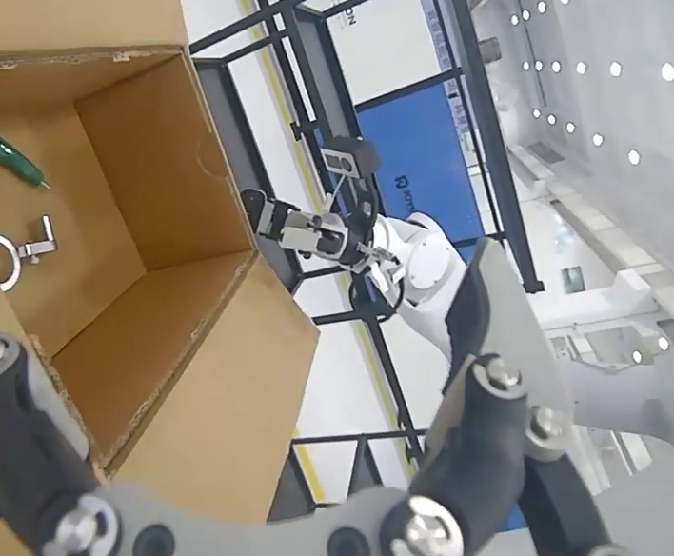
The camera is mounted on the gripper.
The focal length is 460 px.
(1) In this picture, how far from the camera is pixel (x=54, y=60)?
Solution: 24.3 centimetres
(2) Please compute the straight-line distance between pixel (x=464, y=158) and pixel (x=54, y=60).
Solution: 308.7 centimetres
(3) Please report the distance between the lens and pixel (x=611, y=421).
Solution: 64.2 centimetres
